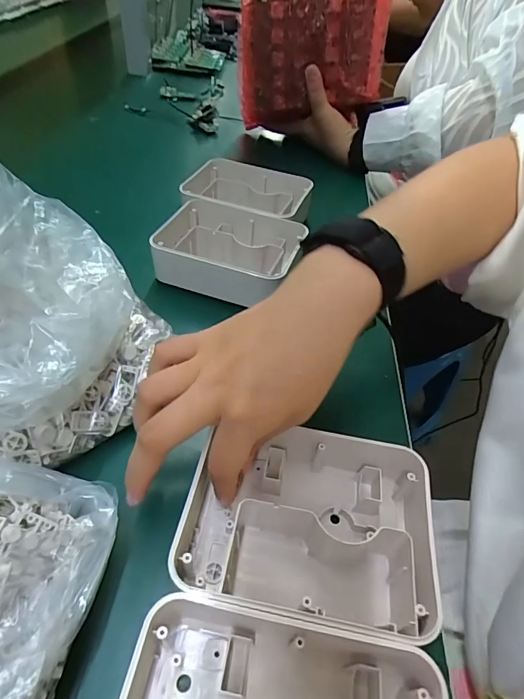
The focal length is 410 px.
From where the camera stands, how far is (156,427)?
0.659 ft

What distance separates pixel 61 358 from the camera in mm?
220

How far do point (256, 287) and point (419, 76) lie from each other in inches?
19.40

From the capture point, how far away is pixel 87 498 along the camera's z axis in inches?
8.71

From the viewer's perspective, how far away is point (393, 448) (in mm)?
243

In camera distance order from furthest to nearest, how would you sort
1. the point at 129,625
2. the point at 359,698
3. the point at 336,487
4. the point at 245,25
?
the point at 245,25
the point at 336,487
the point at 129,625
the point at 359,698

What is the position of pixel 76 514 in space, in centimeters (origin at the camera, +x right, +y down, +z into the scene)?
(-9.8, 8.7, 21.7)

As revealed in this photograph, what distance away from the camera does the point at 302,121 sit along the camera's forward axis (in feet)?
1.923

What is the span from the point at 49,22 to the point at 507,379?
1.434m

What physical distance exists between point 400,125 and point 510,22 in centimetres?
14.7

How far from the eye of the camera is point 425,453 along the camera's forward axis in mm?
1064

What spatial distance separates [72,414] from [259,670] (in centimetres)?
16.8

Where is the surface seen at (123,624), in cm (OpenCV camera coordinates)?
(-7.3, 14.4, 21.5)

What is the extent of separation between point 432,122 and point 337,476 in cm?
44.0

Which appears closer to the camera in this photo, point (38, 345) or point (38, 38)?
point (38, 345)

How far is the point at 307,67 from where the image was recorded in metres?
0.518

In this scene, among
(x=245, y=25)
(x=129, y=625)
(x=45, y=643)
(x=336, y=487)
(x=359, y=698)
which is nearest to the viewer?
(x=45, y=643)

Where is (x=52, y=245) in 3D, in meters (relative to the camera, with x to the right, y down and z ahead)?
(-0.166, -0.082, 0.324)

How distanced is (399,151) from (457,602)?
1.636 ft

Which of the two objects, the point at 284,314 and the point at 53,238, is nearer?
the point at 284,314

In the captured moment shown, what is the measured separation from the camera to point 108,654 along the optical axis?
20.5cm

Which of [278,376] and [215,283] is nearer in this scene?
[278,376]

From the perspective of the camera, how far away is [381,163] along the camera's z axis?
554 millimetres
